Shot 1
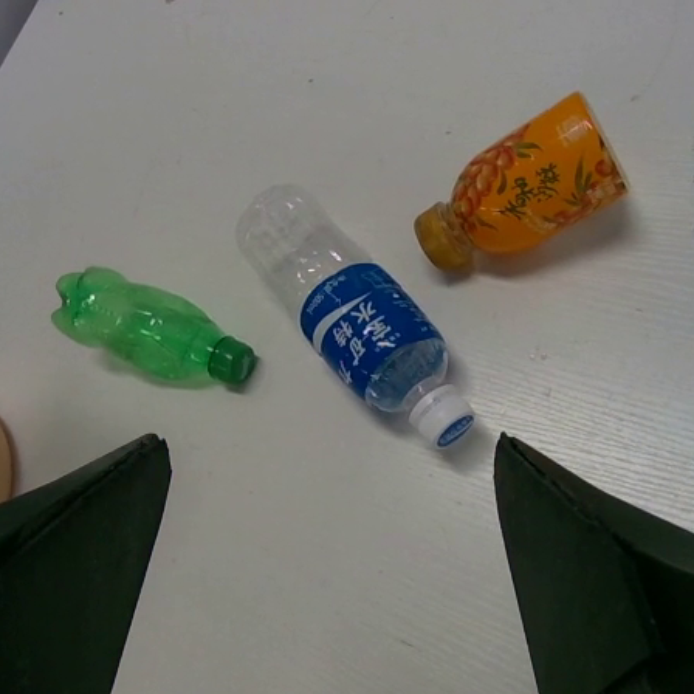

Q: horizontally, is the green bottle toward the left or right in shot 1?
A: Left
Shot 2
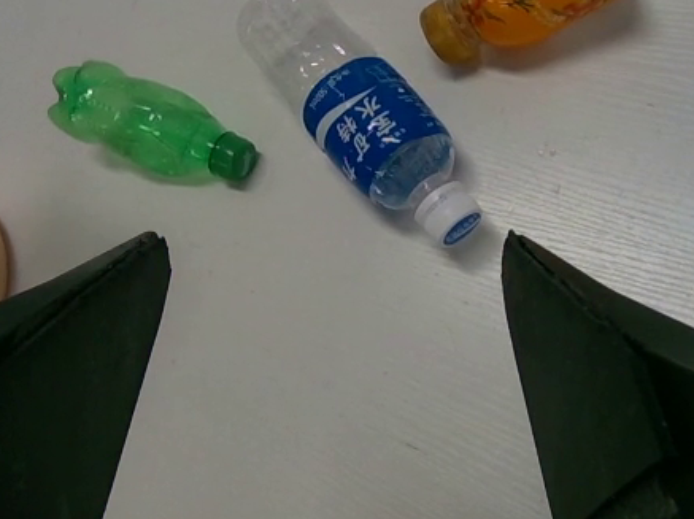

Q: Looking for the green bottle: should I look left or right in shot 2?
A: Left
